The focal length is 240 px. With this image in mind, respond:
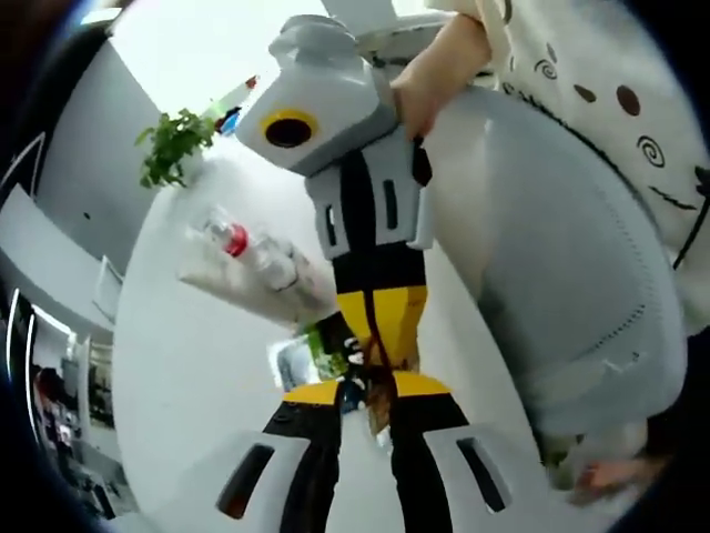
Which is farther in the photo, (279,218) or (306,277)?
(279,218)

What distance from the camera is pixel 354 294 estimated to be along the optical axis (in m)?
0.132

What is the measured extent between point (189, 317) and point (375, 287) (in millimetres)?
448

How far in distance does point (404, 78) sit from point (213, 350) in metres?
0.439

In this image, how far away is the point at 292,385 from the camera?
0.253m

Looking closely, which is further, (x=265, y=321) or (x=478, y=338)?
(x=265, y=321)

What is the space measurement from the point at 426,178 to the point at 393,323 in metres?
0.077

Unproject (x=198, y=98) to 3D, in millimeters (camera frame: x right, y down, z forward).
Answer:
(-1479, -1526, 1336)

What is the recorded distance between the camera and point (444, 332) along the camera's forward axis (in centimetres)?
23.3

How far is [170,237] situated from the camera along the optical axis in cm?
59.9

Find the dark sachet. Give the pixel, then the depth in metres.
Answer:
(316,355), 0.262 metres

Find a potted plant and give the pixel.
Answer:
(166, 144)

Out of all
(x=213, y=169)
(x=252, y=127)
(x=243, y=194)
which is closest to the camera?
(x=252, y=127)

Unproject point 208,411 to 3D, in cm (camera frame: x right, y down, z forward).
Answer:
(-24.8, 23.7, 26.9)

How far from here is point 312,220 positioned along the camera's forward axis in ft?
1.224

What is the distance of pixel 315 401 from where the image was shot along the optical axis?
80mm

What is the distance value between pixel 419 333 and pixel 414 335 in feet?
0.436

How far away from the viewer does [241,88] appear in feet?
4.769

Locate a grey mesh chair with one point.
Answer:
(577, 255)

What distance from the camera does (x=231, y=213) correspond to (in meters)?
0.484
